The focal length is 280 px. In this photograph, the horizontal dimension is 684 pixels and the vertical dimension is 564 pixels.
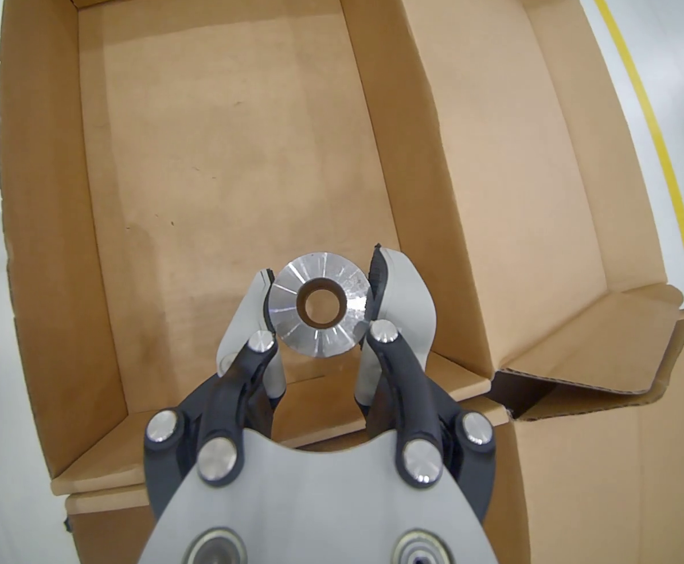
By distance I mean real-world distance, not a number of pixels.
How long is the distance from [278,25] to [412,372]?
256 millimetres

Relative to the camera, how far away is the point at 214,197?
0.599 ft

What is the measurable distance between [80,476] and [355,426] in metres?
0.125

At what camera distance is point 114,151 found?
0.567 feet

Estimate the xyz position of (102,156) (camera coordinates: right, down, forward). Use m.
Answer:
(-0.163, -0.085, 0.172)

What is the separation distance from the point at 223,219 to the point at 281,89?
4.14 inches

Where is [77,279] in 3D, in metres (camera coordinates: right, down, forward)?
(-0.153, -0.001, 0.148)

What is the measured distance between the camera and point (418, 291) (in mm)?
104

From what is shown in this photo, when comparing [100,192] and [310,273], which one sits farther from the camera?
[100,192]

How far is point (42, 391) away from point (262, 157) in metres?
0.176

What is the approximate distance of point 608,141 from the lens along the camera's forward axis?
243 mm

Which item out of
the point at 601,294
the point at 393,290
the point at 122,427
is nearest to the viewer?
the point at 393,290

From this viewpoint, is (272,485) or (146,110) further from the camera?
(146,110)

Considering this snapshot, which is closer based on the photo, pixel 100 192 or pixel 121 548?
pixel 121 548

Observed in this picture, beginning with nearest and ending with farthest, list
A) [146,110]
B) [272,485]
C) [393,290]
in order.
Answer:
[272,485]
[393,290]
[146,110]

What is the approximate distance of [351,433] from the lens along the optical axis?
5.02 inches

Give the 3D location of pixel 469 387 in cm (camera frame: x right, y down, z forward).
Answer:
(6.1, 5.1, 13.4)

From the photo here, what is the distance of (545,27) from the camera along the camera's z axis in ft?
0.794

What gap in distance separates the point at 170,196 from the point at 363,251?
13.7 centimetres

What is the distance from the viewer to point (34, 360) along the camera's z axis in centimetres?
11.2

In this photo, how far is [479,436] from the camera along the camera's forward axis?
0.069 metres

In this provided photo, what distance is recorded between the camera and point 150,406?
173mm

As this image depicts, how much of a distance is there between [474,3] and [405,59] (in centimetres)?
10.6
